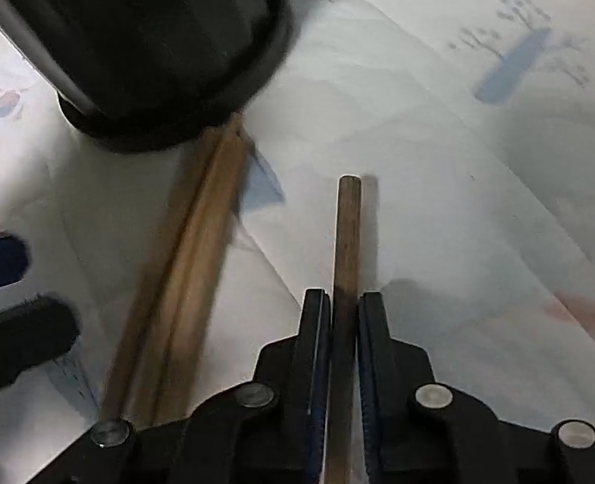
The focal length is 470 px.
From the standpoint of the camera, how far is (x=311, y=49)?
174 mm

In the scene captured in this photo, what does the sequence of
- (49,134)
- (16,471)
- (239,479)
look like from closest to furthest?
(239,479) < (16,471) < (49,134)

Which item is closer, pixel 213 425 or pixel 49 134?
pixel 213 425

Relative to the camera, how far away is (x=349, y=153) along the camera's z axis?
15.5cm

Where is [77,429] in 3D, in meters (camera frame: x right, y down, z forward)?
(-0.079, 0.069, 0.145)

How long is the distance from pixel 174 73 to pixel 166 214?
0.050 m

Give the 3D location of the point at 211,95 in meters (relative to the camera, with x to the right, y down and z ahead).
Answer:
(-0.033, -0.053, 0.163)

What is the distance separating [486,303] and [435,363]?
23mm

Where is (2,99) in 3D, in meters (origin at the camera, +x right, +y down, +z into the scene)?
(-0.172, -0.074, 0.219)

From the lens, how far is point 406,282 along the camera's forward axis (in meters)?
0.137

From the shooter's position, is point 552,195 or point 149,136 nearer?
point 552,195

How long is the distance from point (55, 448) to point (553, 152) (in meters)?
0.206

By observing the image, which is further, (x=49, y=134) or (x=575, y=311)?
(x=49, y=134)

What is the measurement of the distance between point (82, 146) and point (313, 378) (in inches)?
6.11

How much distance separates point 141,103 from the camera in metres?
0.156

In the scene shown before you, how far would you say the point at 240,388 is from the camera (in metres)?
0.086

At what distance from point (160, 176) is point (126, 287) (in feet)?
0.145

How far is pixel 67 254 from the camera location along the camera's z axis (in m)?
0.171

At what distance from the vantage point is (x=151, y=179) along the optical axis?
17.3 centimetres

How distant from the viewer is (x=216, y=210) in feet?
0.509

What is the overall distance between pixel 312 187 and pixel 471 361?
0.076 m

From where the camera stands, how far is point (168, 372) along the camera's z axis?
140mm

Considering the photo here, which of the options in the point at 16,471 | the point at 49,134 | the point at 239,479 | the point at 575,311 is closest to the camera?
the point at 239,479
